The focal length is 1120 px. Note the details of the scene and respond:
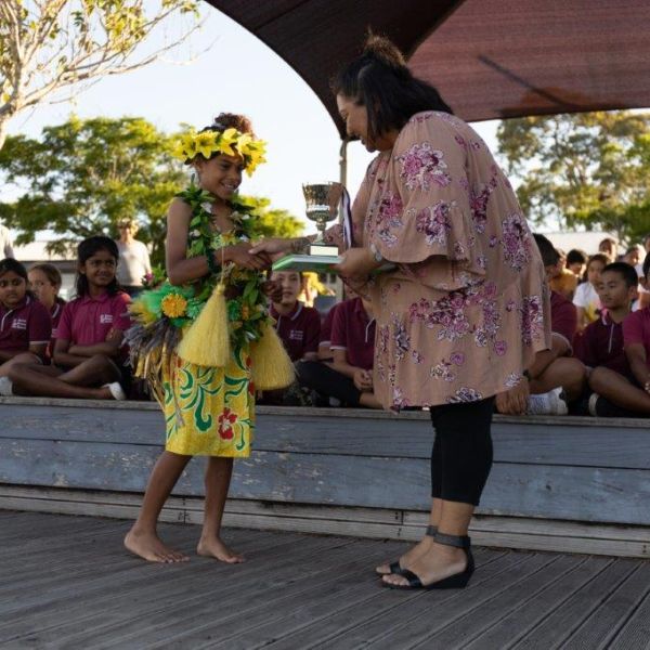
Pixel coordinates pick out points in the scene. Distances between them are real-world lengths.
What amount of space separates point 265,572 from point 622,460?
55.8 inches

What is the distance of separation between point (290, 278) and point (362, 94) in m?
2.47

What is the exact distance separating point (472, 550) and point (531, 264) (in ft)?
4.37

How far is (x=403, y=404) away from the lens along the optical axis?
3.43 m

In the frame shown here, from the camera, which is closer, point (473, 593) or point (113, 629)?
point (113, 629)

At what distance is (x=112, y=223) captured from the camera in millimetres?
33094

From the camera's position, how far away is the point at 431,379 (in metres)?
3.38

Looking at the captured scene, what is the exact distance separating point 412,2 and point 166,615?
4208 millimetres

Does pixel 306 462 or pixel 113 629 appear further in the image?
pixel 306 462

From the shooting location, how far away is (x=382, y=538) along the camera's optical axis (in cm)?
455

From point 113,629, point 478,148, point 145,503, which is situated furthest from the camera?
point 145,503

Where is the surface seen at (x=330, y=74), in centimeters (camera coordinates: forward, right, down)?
(650, 3, -146)

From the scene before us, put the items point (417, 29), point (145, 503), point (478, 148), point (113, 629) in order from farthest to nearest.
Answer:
point (417, 29), point (145, 503), point (478, 148), point (113, 629)

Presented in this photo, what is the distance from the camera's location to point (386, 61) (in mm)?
3551

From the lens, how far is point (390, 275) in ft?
11.6

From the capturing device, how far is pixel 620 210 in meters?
40.6

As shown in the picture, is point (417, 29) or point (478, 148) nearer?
point (478, 148)

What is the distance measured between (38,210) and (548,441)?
30322 mm

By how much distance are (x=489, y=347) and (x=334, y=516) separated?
1543 mm

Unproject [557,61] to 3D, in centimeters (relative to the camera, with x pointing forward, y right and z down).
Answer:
(684, 142, -161)

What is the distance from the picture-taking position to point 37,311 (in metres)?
6.06

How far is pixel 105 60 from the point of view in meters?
14.6

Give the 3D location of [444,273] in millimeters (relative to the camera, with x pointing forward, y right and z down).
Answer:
(3363, 359, -154)
